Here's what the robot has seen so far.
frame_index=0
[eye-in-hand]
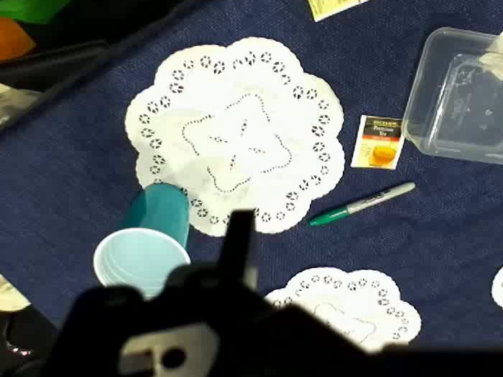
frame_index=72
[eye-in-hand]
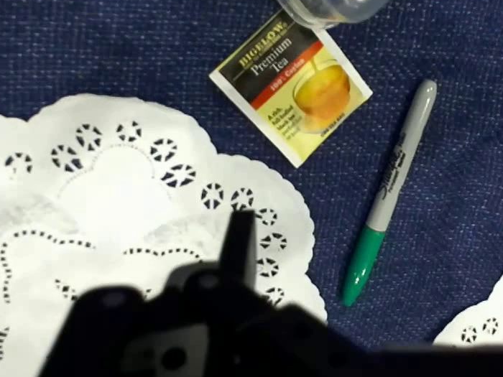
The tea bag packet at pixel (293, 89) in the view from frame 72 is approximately 6.1 centimeters in width.
